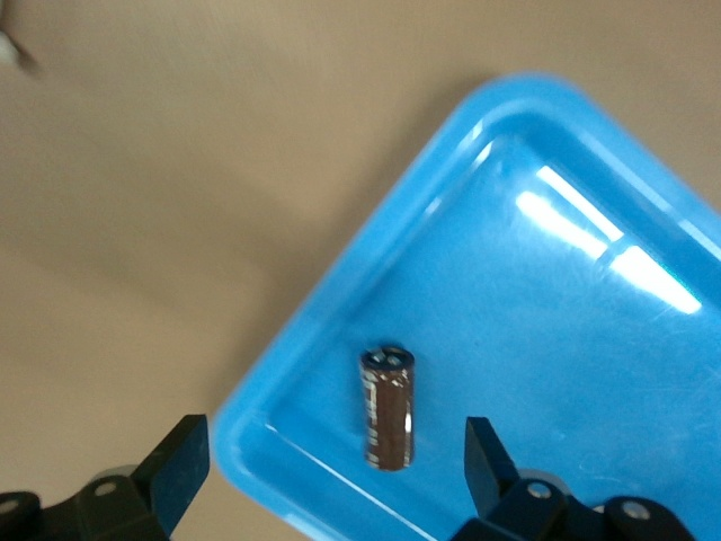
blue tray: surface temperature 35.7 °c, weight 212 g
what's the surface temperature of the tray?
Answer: the tray's surface temperature is 35.7 °c.
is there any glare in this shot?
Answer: yes, bright reflections at the upper right
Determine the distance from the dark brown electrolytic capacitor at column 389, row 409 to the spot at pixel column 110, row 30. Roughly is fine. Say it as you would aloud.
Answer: Two hundred thirty-three millimetres.
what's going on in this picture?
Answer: a small dark brown cylindrical component sits in a shiny blue tray on a tan surface, with two black gripper fingers reaching in from the bottom.
